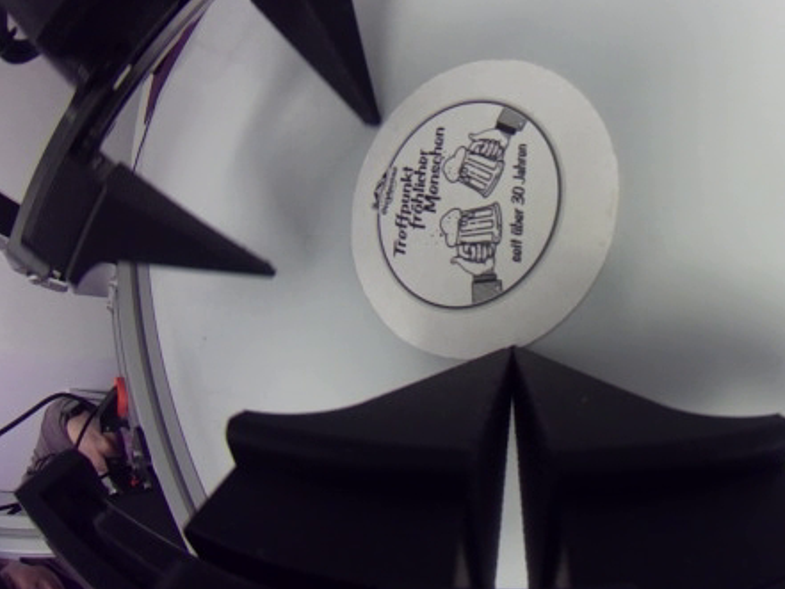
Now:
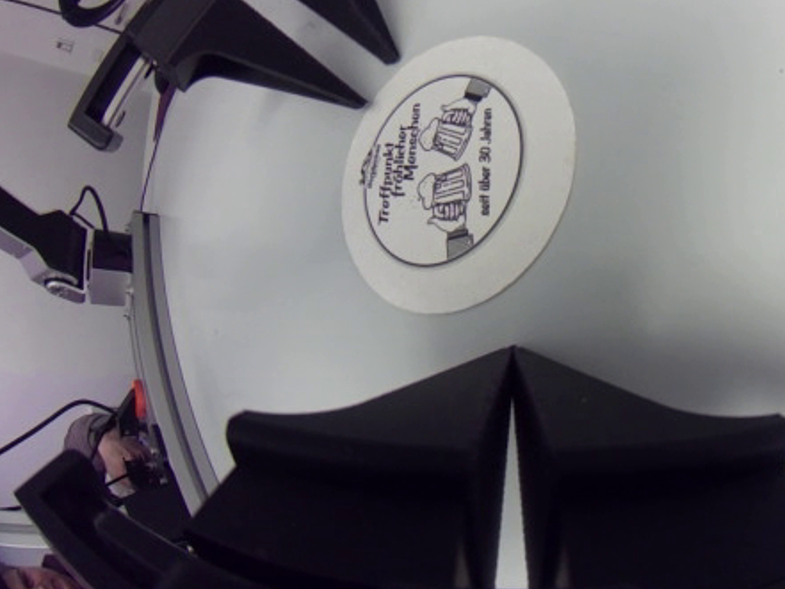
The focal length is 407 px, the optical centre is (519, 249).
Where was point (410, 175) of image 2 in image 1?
[431, 206]
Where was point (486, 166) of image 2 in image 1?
[520, 208]
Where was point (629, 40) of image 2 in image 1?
[678, 85]
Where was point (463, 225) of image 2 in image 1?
[491, 269]
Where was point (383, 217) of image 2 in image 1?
[399, 249]
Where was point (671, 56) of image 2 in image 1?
[721, 108]
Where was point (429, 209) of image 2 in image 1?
[453, 247]
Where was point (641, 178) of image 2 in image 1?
[685, 238]
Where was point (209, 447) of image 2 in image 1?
[192, 449]
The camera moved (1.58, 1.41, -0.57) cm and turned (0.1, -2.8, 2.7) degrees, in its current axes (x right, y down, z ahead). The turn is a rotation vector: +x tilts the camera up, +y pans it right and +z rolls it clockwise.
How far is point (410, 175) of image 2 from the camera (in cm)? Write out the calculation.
In image 1: (431, 206)
Lens distortion: small
With the camera's turn undone = (431, 206) rotated by (-0.1, 2.8, -2.7) degrees = (450, 211)
Disparity in x = 450 - 410 = 40 px
Pixels from centre = 450 - 519 = -69 px
Depth = (focal length * move right - pixels from centre * move ahead) / disparity = (407 * 1.58 - (-69) * (-0.57)) / 40 = (643.06 - 39.33) / 40 = 603.73 / 40 = 15.1 cm
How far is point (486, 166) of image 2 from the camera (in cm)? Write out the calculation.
In image 1: (520, 208)
Lens distortion: small
With the camera's turn undone = (520, 208) rotated by (-0.1, 2.8, -2.7) degrees = (538, 208)
Disparity in x = 538 - 486 = 52 px
Pixels from centre = 538 - 519 = 19 px
Depth = (focal length * move right - pixels from centre * move ahead) / disparity = (407 * 1.58 - 19 * (-0.57)) / 52 = (643.06 - (-10.83)) / 52 = 653.89 / 52 = 12.6 cm
